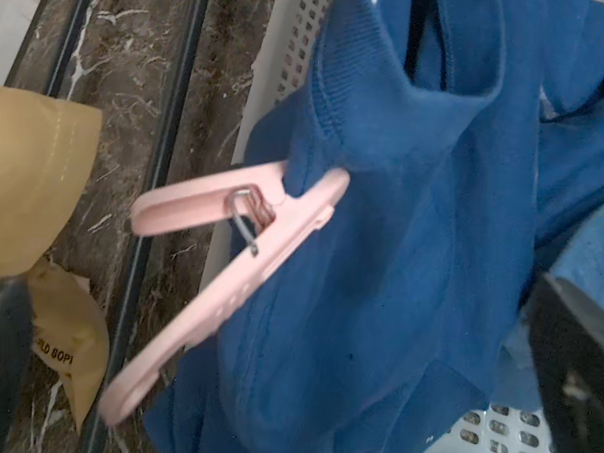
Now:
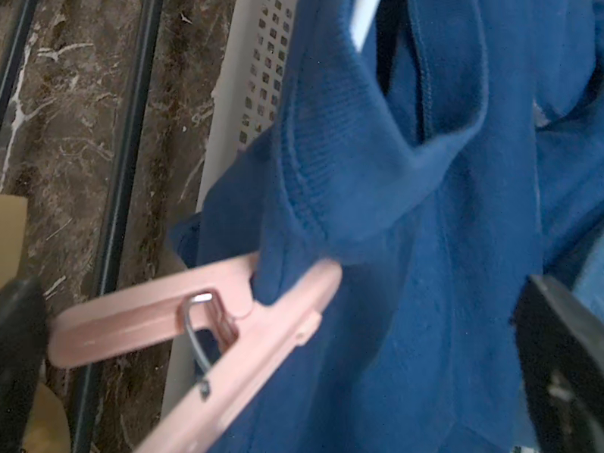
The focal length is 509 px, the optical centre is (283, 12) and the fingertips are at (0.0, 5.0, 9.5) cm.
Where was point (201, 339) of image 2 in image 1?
[244, 221]
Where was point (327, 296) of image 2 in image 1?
[339, 194]
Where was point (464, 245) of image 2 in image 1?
[466, 211]
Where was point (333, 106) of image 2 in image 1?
[353, 42]
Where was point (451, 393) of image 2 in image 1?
[441, 331]
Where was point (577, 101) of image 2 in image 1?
[586, 99]
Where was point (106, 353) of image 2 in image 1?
[173, 226]
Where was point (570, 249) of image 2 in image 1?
[563, 230]
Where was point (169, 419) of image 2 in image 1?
[227, 270]
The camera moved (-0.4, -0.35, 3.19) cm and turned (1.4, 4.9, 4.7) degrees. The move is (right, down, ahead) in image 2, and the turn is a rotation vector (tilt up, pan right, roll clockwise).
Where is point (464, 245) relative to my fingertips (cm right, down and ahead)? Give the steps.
In image 1: (466, 211)
Lens distortion: small
Without the rotation = (466, 211) rotated by (-1.4, -4.9, -4.7) degrees = (435, 206)
Disparity in y = 206 - 245 = -39 px
Pixels from centre = 206 - 12 = 194 px
Depth = (focal length * move down - pixels from centre * move ahead) / disparity = (509 * (-0.35) - 194 * 3.19) / (-39) = (-178.15 - 618.86) / (-39) = -797.01 / (-39) = 20.4 cm
Right of the camera ~ 7.3 cm
Down from the camera ~ 8.7 cm
From the fingertips = (right, down, depth) - fingertips = (7.3, 8.7, 20.4) - (0.0, 5.0, 9.5) = (7.3, 3.7, 10.9) cm
Between the fingers? no
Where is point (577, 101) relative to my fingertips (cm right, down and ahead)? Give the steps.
In image 1: (586, 99)
Lens distortion: small
Without the rotation = (586, 99) rotated by (-1.4, -4.9, -4.7) degrees = (537, 85)
Disparity in x = 537 - 577 = -40 px
Pixels from centre = 537 - 283 = 254 px
Depth = (focal length * move right - pixels from centre * move ahead) / disparity = (509 * (-0.4) - 254 * 3.19) / (-40) = (-203.6 - 810.26) / (-40) = -1013.86 / (-40) = 25.3 cm
Right of the camera ~ 14.7 cm
Down from the camera ~ 4.1 cm
From the fingertips = (right, down, depth) - fingertips = (14.7, 4.1, 25.3) - (0.0, 5.0, 9.5) = (14.7, -0.9, 15.8) cm
Between the fingers? no
